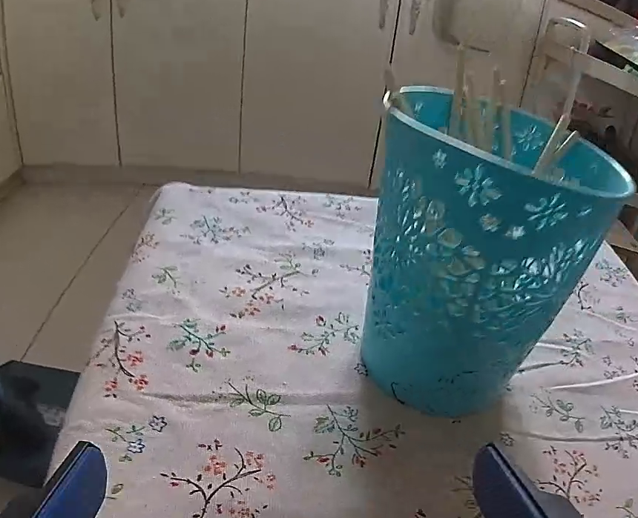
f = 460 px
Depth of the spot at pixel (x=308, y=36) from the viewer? 41.5 inches
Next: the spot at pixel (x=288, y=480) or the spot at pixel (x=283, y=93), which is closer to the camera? The spot at pixel (x=288, y=480)
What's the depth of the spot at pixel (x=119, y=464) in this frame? 7.7 inches
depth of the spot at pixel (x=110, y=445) 8.0 inches
